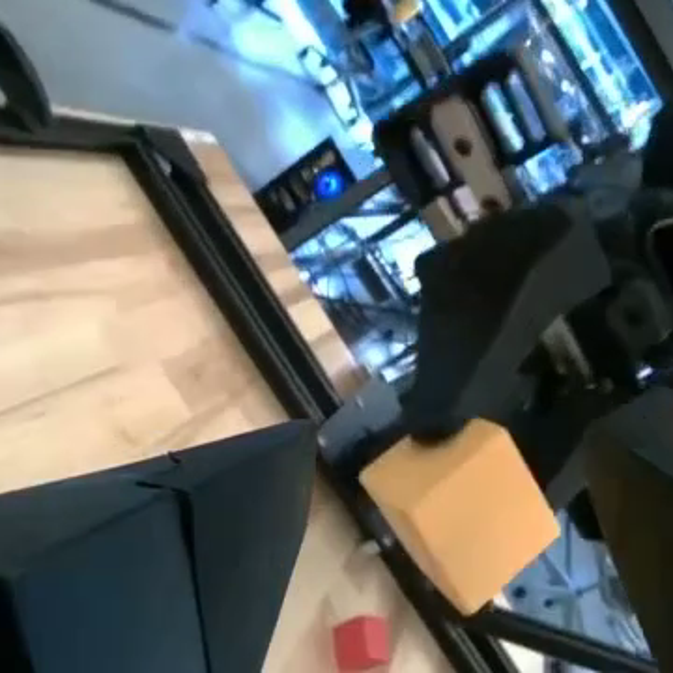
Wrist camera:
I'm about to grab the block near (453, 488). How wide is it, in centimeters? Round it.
Approx. 3 cm

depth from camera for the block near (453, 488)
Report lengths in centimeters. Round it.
Approx. 13 cm

